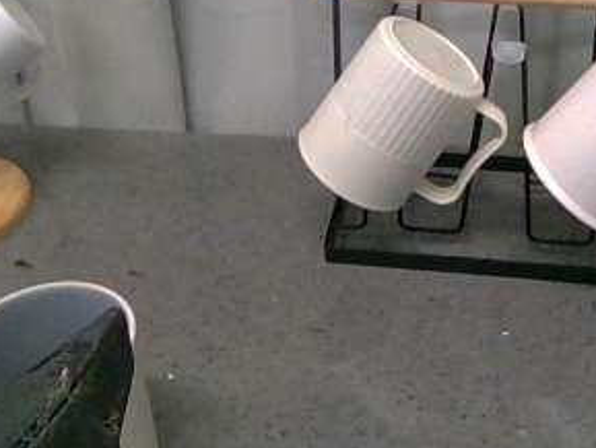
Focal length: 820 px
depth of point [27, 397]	3 inches
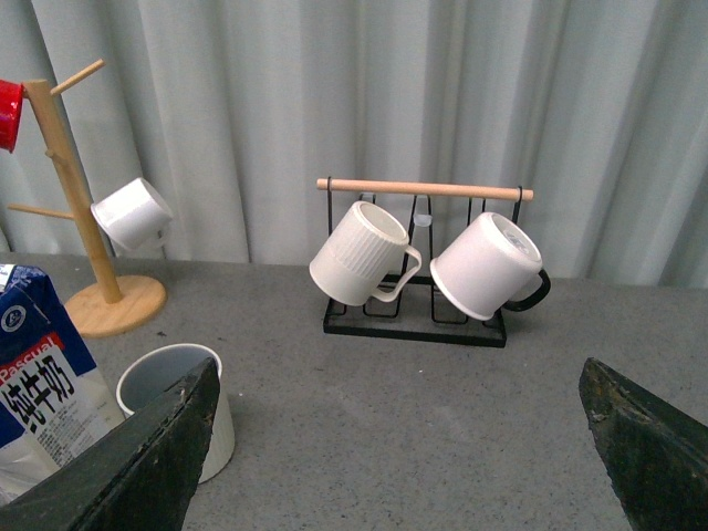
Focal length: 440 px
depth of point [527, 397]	18 inches
